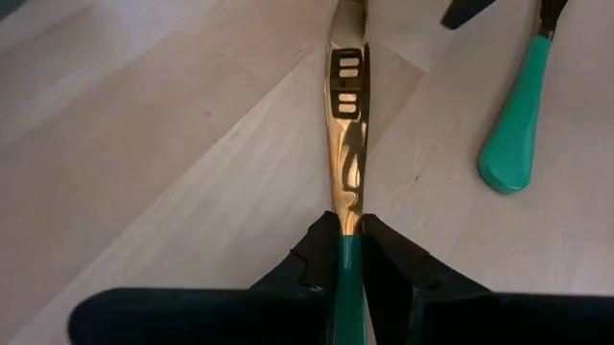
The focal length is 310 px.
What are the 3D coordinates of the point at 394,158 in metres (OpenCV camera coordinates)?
(0.027, -0.005, 0.097)

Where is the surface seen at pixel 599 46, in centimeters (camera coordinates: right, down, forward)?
(12.9, -5.8, 13.7)

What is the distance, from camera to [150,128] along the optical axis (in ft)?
0.29

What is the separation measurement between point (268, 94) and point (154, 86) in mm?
34

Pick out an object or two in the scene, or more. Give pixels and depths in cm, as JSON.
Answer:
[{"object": "knife", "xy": [347, 115], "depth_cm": 9.6}]

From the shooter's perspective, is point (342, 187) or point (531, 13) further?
point (531, 13)

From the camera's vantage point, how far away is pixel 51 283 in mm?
73

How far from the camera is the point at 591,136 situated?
119 millimetres

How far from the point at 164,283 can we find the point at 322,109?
0.216 ft

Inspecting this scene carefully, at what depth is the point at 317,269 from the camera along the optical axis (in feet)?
0.22

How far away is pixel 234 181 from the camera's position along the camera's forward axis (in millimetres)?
86

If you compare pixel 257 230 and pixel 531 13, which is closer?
pixel 257 230

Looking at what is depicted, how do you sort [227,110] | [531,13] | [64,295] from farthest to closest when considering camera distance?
[531,13]
[227,110]
[64,295]

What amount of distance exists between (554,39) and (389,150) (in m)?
0.10

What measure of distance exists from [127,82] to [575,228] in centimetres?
15.2

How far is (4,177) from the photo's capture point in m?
0.08

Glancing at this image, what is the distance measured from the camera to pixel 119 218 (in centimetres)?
7.8

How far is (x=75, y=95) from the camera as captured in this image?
8.9 centimetres
